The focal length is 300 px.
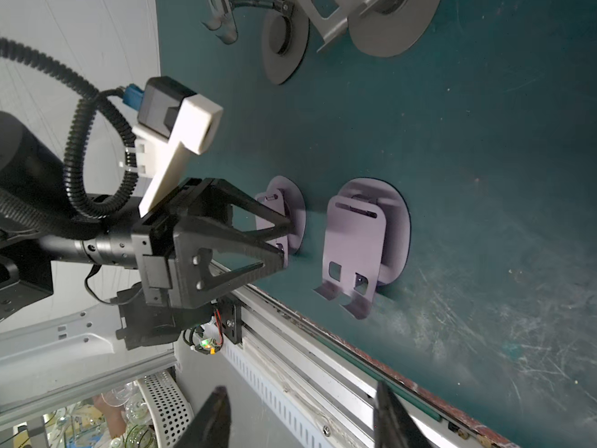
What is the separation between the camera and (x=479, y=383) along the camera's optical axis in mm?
199

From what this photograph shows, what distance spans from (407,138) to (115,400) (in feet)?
3.221

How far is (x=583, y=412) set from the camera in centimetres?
15.9

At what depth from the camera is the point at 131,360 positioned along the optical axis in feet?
2.562

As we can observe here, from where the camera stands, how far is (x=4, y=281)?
219mm

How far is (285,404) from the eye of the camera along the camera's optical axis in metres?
0.385

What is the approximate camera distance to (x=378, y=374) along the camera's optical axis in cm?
26.8

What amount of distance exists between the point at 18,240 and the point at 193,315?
315 mm

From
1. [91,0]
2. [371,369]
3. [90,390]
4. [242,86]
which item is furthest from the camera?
[90,390]

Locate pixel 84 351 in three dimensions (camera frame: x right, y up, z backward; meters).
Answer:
(-0.298, -0.166, -0.420)

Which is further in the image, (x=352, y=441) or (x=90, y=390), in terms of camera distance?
(x=90, y=390)

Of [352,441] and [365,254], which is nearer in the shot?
[365,254]

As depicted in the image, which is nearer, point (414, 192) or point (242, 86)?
point (414, 192)

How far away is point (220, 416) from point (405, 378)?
20.5 centimetres

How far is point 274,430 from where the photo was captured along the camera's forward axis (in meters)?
0.415

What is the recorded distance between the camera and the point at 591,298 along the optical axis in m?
0.153

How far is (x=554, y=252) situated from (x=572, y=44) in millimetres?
97

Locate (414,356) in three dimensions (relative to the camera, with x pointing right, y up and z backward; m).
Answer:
(0.091, -0.097, -0.237)

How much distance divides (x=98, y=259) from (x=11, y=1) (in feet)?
2.012

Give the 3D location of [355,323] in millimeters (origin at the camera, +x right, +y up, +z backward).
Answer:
(53, -87, -283)

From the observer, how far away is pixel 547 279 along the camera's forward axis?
0.166m

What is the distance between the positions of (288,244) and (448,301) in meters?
0.183

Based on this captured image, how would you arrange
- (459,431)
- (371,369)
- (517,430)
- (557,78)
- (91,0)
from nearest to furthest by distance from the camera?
(557,78), (517,430), (459,431), (371,369), (91,0)
